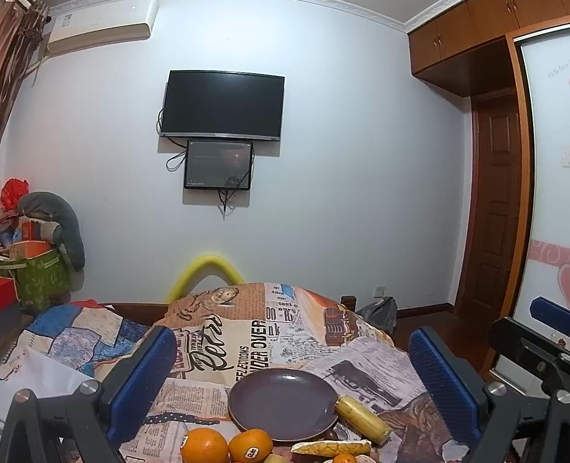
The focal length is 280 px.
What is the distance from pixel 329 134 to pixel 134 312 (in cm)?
154.5

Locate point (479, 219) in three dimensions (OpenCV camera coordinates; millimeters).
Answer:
(1641, -126, 1950)

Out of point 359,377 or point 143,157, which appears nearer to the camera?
point 359,377

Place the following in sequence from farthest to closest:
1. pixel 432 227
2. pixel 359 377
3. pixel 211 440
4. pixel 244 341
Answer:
pixel 432 227
pixel 244 341
pixel 359 377
pixel 211 440

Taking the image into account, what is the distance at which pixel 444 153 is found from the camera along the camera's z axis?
79.88 inches

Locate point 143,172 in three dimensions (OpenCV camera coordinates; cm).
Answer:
(-86.1, -36.6, 152.5)

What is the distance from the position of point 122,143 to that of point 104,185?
281 mm

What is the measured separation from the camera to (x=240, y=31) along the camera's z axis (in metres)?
1.525

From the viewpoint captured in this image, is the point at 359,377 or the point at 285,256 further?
the point at 285,256

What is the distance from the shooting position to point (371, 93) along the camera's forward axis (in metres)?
1.799

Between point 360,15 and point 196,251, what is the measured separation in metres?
2.174

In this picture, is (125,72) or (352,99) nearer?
(125,72)

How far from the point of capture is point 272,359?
1.973ft

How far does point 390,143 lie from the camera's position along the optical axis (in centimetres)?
188.9

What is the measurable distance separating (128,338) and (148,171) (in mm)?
1021

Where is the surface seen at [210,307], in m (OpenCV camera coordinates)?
(-0.238, 0.239, 0.840)

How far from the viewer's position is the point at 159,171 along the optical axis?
1549mm

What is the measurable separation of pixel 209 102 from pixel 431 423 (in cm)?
173.1

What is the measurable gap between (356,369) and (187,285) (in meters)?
1.352

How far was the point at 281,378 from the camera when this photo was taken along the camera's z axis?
486 millimetres

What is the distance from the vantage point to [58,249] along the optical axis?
4.245 feet

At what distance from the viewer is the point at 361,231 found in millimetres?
1926

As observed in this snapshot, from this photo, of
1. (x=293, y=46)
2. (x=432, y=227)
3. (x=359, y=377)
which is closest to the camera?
(x=359, y=377)
